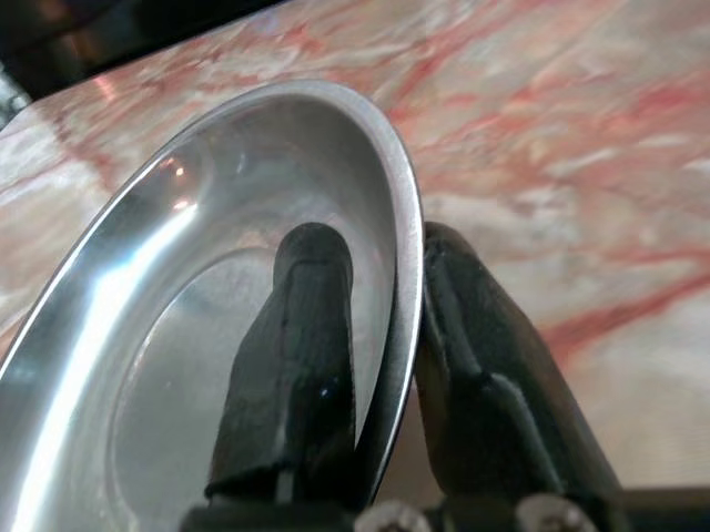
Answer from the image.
Looking through the camera, the steel plate at 166,277 is about 7.5 in away.
The distance from the camera to the surface at 404,218 is 3.3 in.
The distance from the camera to the surface at 485,131 is 9.9 in.
The surface at 516,50 sits 11.8 in from the camera.
The surface at 700,283 is at a depth of 6.1 in.
The steel plate at 166,277 and the surface at 516,50 are 10.5 in apart.
